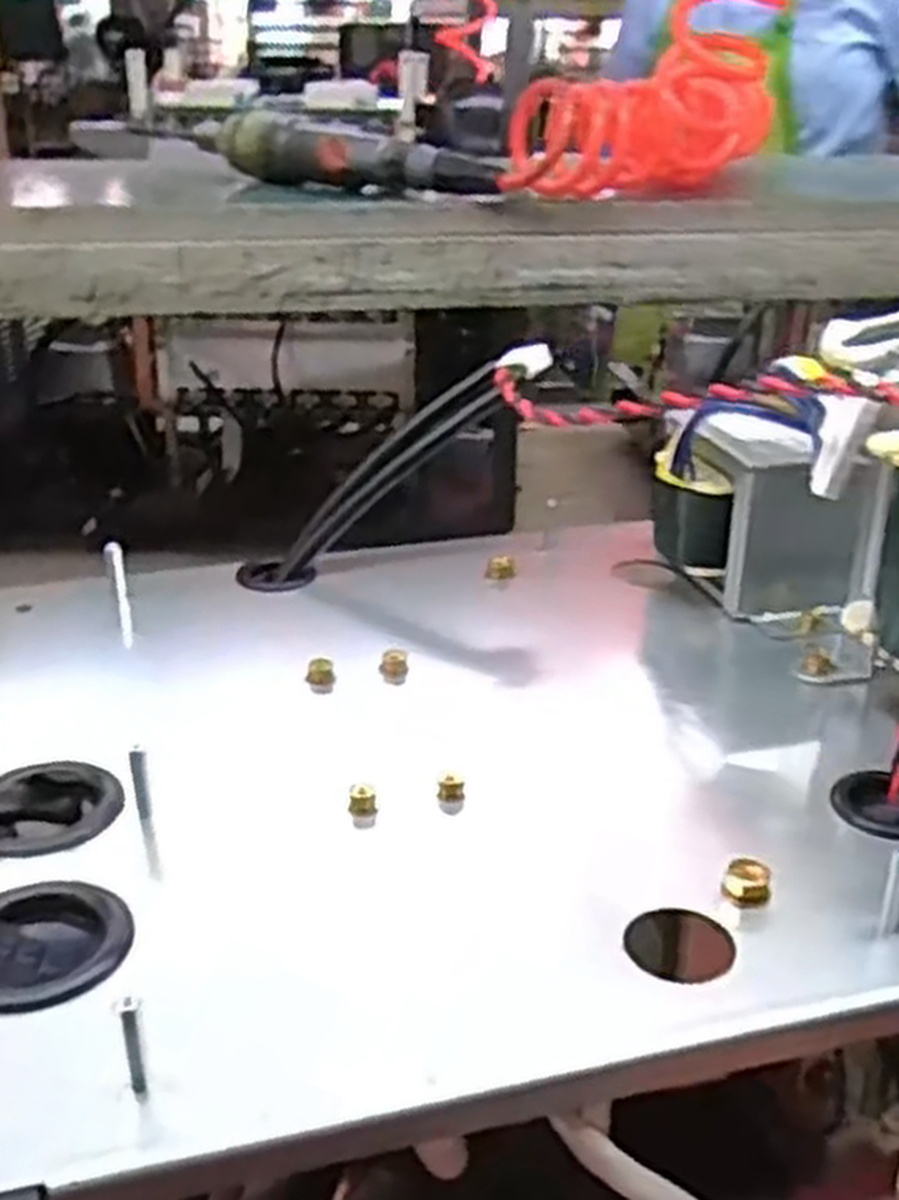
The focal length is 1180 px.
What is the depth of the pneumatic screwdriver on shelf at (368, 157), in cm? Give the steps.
Edges: (192, 136), (500, 179)
True span ≈ 19.0 cm
Span in pixels = sqrt((500 - 192)^2 + (179 - 136)^2) = 311 px
Distance = focal length * true span / span in pixels = 1180 * 19.0 / 311 = 72.1 cm
